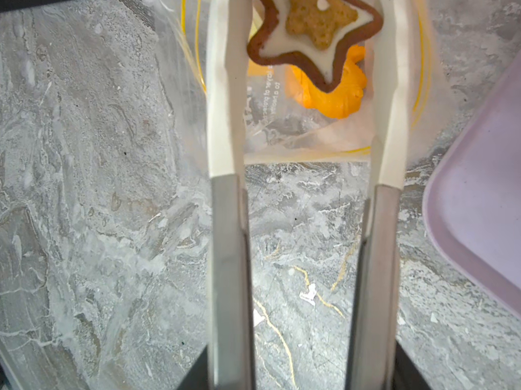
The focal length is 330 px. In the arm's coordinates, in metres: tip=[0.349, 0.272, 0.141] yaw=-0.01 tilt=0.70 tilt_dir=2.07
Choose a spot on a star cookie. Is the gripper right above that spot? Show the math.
Star cookie: pixel (311, 15)
Spot straight below the gripper: (390, 280)
Offset right in the image ≈ -0.005 m
Offset up in the image ≈ 0.101 m
Image right, in the arm's axes = (cos(yaw), sin(yaw)) = (cos(-0.01), sin(-0.01)) = (1.000, -0.010)
Image up, in the arm's axes = (-sin(yaw), cos(yaw)) = (0.010, 1.000)
Move = offset right × image right + offset up × image up = -0.005 × (1.000, -0.010) + 0.101 × (0.010, 1.000) = (-0.004, 0.101) m
Target = tip + move = (0.349, 0.272) + (-0.004, 0.101) = (0.345, 0.373) m
Length of the move = √((-0.004)² + 0.101²) = 0.101 m
Lined up (within 0.02 m)? 0.101 ≥ 0.02, so no
